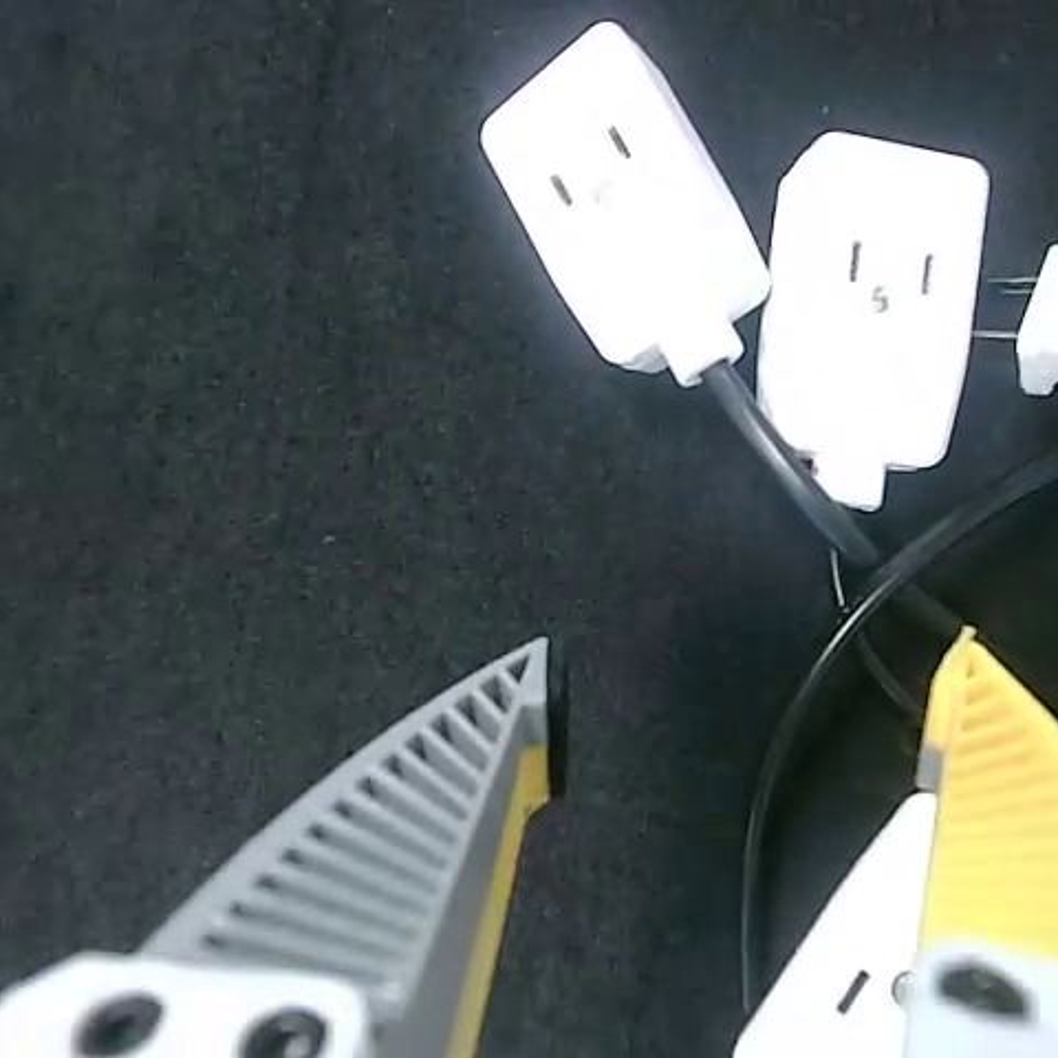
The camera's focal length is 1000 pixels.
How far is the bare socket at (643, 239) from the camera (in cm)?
16.0
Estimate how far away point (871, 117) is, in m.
0.181
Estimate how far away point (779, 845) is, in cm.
15.9
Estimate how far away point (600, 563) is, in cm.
16.7
